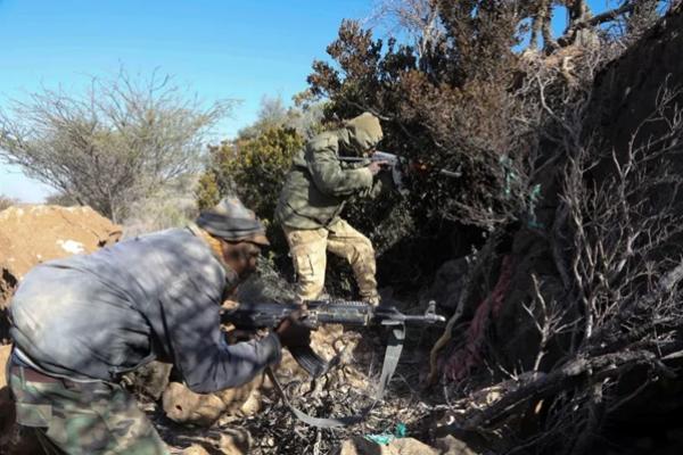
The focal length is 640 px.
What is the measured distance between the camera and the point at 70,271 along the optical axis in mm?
2443

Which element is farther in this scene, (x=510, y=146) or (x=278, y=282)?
(x=278, y=282)

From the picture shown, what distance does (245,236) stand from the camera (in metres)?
2.66

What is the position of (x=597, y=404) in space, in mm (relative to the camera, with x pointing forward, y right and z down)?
(3312, 1328, 920)

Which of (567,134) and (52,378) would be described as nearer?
(52,378)

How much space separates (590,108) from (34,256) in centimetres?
473

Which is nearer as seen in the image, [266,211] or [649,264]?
[649,264]

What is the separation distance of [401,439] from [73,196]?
977cm

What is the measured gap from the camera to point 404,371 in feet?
17.9

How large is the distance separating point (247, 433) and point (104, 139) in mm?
8726

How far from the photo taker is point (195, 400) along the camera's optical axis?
13.4 ft

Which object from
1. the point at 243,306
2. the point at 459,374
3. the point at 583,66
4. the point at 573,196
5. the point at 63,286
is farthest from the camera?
the point at 583,66

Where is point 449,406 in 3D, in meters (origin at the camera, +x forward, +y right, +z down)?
(3.72, 0.63, 1.05)

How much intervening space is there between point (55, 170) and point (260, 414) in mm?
8783

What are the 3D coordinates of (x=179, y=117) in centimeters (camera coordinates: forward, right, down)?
(1235, -314, -213)

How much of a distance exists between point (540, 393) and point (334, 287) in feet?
12.7

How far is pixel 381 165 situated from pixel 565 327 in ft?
8.66

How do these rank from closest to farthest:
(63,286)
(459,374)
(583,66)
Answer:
1. (63,286)
2. (459,374)
3. (583,66)

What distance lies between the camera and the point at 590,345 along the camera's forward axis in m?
3.40

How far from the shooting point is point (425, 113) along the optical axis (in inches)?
250

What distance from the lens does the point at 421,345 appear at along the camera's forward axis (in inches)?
231

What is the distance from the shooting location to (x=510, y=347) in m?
4.50

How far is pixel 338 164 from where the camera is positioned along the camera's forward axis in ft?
17.9
